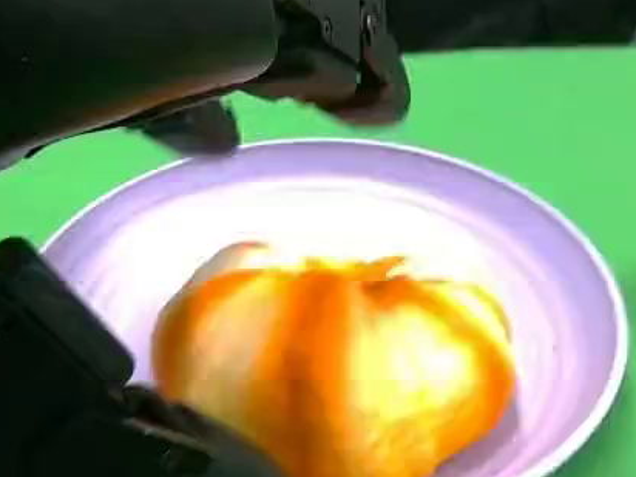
(1) From the camera, how far is the spot at pixel (x=485, y=57)? (in centimetres) Tell me briefly.
Solution: Roughly 48.0 centimetres from the viewpoint.
(2) Length of the straight line joining the spot at pixel (x=442, y=190) and the spot at pixel (x=485, y=57)? (in centimetres) Tell me briefly.
Solution: 25.1 centimetres
(3) Of the spot at pixel (x=212, y=226) and the spot at pixel (x=192, y=294), which is a longer way from the camera? Answer in a sentence.
Solution: The farther one is the spot at pixel (x=212, y=226).
(4) Along the viewing direction, how far away is the spot at pixel (x=402, y=170)? (in centimetres) Tell me briefly.
Solution: Estimated at 28.3 centimetres.
(5) Work out how far the spot at pixel (x=2, y=102) is from the camera's viewpoint. (in centimetres) Tell me briefly.
Solution: 6.1 centimetres.
(6) Looking at this photo, what's the depth of the spot at pixel (x=375, y=397)? (in centimetres) Answer in a sentence.
Solution: That's 14.1 centimetres.
(7) How far off is the spot at pixel (x=442, y=190) from whoever took this picture? (in centimetres) Answer in a sentence.
Solution: The depth is 27.3 centimetres.
(8) How long would a straight line from the spot at pixel (x=2, y=102) to the spot at pixel (x=192, y=294) be? (in centimetres) Answer in a sentence.
Solution: I'd say 11.0 centimetres.
